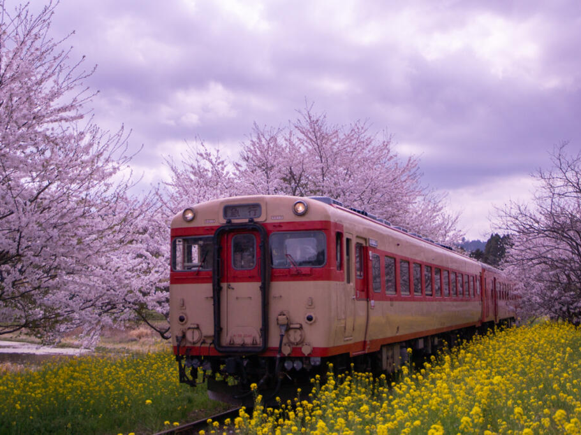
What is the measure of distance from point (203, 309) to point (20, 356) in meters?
18.2

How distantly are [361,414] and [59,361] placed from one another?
10152 mm

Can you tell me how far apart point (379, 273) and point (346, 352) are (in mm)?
1672

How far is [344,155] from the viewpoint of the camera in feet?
60.2

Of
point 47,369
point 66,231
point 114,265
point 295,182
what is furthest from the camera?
point 295,182

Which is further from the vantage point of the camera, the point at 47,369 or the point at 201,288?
the point at 47,369

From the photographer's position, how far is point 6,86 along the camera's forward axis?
24.5ft

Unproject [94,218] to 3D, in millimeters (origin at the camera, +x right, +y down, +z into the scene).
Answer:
(-2581, 17, 8079)

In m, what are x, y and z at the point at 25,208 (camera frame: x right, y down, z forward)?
(-2.99, -0.10, 6.95)

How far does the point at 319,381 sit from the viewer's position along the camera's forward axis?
7.99 meters

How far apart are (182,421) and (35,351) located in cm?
1943

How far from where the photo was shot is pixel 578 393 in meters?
7.01

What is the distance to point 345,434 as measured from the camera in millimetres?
4626

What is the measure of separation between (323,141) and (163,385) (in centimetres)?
1004

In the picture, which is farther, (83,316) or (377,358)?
(377,358)

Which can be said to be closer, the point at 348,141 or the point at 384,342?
the point at 384,342

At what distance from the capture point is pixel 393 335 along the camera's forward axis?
33.5 feet

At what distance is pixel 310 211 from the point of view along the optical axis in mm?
7812

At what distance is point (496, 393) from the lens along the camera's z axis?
6.91m

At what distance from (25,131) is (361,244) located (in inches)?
185

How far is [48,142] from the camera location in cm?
797

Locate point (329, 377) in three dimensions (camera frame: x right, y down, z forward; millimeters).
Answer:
(474, 1951, 7530)

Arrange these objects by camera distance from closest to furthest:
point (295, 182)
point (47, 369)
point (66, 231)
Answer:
point (66, 231) < point (47, 369) < point (295, 182)
